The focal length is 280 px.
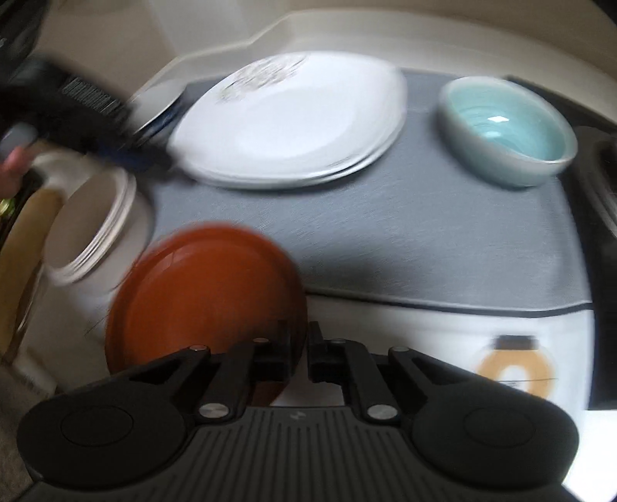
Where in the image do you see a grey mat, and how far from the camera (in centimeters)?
(424, 239), 18.3 centimeters

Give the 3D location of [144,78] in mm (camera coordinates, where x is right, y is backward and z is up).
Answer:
(-238, -353, 286)

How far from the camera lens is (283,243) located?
0.206m

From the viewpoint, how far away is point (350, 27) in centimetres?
37.0

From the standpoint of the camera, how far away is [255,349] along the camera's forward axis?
95mm

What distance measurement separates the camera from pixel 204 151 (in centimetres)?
25.1

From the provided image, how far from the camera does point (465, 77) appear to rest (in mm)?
194

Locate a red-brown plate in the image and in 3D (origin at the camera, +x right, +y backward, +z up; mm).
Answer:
[204, 301], at (-55, -172, -25)

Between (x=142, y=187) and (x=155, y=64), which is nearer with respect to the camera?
(x=142, y=187)

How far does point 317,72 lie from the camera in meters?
0.281

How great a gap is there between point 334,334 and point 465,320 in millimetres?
80

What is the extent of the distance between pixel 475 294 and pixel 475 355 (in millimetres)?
39

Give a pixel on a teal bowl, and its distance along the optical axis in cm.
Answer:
(505, 131), 20.4 cm

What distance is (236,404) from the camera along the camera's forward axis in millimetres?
60

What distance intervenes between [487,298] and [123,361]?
0.761ft

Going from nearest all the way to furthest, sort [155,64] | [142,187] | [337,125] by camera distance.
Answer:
[337,125], [142,187], [155,64]

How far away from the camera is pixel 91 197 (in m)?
0.251

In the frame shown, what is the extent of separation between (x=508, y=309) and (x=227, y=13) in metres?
0.470

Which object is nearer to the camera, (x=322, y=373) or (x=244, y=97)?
(x=322, y=373)

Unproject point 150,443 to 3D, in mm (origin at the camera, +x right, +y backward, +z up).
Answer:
(-27, -43, -35)
